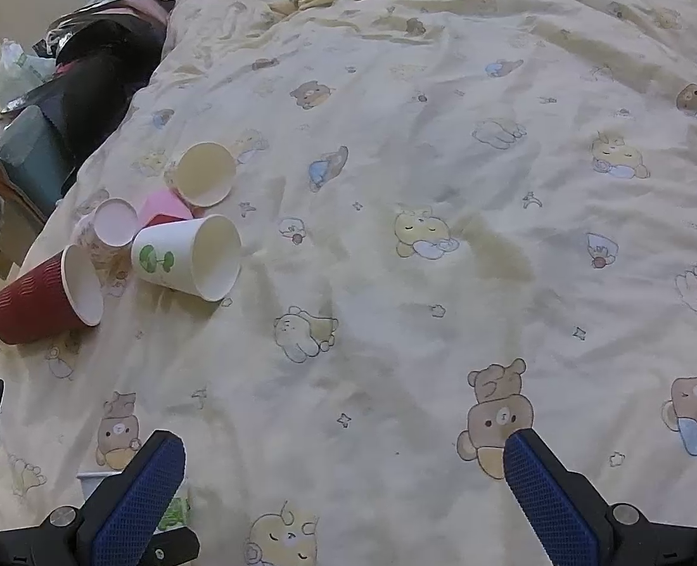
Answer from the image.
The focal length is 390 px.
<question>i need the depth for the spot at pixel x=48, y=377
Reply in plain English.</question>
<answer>It's 0.309 meters away.</answer>
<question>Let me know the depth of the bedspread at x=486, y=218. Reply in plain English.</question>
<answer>I'd say 0.290 meters.</answer>
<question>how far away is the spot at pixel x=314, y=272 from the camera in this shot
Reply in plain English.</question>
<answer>0.309 meters from the camera.</answer>
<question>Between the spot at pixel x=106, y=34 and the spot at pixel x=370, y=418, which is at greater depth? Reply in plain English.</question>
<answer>The spot at pixel x=106, y=34 lies farther out.</answer>
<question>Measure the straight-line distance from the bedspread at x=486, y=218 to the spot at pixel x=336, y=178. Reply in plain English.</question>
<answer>Approximately 0.149 meters.</answer>
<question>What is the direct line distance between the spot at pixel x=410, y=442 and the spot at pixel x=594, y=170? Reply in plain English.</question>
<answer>The distance is about 0.275 meters.</answer>
